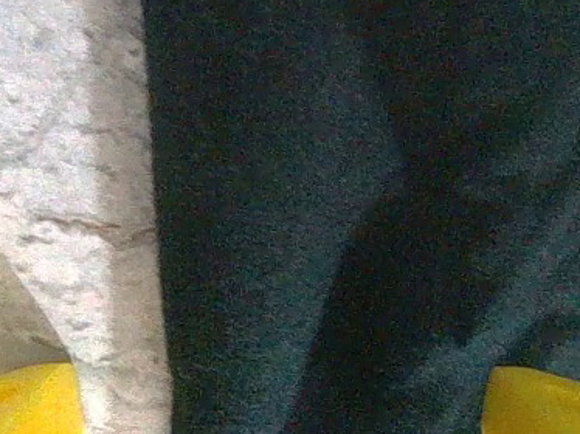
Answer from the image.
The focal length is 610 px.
Q: How much approach distance remains between the fingertips and the black cloth seen at (453, 33), in centimeters? Leave out the unit.
A: 0.9
Q: Should the hand be moved left or right to match up with the black cloth seen at (453, 33)?
A: right
Q: wrist view, fingers at the black cloth seen at (453, 33), up or down?
A: up
